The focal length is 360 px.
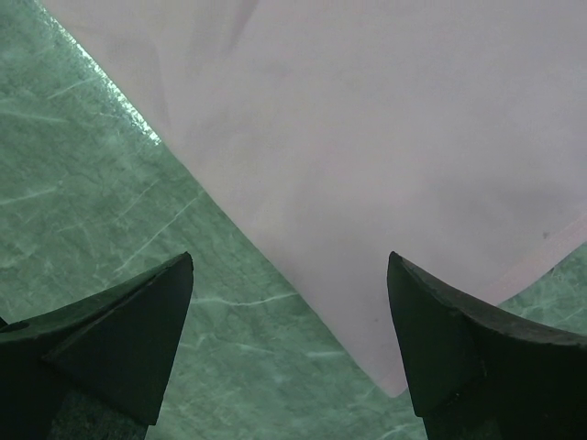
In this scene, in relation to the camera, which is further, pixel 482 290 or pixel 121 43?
pixel 482 290

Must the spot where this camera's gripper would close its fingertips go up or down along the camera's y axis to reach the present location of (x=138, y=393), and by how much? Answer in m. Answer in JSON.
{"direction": "down", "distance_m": 0.031}

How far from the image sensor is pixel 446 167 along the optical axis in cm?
21.2

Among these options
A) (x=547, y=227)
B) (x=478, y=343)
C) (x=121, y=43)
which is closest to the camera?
(x=478, y=343)

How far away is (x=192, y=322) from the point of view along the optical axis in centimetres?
23.0

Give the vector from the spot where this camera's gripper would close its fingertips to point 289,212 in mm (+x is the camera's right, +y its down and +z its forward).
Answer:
(-1, -22, 67)

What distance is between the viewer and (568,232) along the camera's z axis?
0.22 m

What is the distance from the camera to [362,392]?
0.795 ft

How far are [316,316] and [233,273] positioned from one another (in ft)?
0.20

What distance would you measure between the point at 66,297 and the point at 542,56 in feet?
1.04

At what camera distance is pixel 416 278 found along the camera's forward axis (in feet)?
0.37

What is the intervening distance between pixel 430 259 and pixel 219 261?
131 mm

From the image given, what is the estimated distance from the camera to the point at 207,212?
0.22m

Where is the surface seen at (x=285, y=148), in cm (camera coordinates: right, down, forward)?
(-0.9, -4.1, 20.9)

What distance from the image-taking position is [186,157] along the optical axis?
20.9cm

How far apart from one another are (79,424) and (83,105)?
7.15 inches

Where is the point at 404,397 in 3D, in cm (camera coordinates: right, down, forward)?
(7.1, 12.2, 24.4)

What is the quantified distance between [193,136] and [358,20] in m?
0.11

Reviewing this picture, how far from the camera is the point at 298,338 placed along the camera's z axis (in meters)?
0.23

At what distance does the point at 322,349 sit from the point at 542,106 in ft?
0.65

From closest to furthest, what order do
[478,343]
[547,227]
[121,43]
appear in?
[478,343] → [121,43] → [547,227]

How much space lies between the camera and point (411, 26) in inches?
7.72

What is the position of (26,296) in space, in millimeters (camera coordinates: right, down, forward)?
(-173, 49, 224)

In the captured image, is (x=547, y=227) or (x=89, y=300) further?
(x=547, y=227)

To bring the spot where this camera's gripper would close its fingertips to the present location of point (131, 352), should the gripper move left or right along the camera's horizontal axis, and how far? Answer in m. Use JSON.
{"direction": "left", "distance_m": 0.040}

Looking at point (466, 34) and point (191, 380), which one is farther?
point (191, 380)

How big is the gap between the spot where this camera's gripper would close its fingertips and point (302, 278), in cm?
7.8
